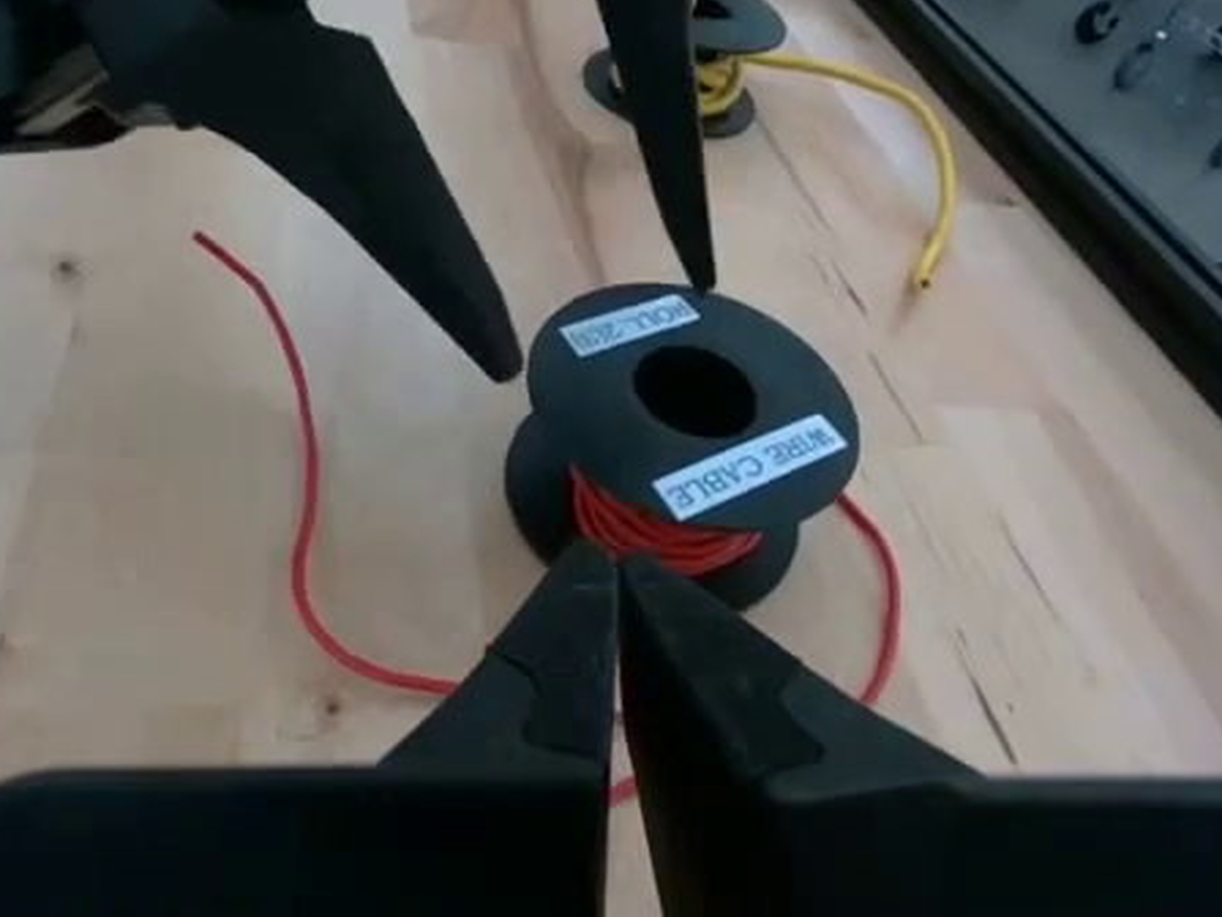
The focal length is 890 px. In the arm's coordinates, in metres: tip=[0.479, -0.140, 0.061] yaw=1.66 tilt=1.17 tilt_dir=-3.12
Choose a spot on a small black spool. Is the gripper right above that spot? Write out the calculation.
Small black spool: pixel (696, 383)
Where the gripper would land: (537, 794)
Gap right in the image ≈ 0.030 m
Gap up in the image ≈ 0.078 m
Image right, in the arm's axes = (cos(yaw), sin(yaw)) = (cos(1.66), sin(1.66)) = (-0.089, 0.996)
Image up, in the arm's axes = (-sin(yaw), cos(yaw)) = (-0.996, -0.089)
Move = gap right × image right + gap up × image up = 0.030 × (-0.089, 0.996) + 0.078 × (-0.996, -0.089) = (-0.080, 0.023) m
New position = tip + move = (0.479, -0.140) + (-0.080, 0.023) = (0.399, -0.117) m
Distance to move = √((-0.080)² + 0.023²) = 0.083 m
Lined up (within 0.02 m)? 0.083 ≥ 0.02, so no
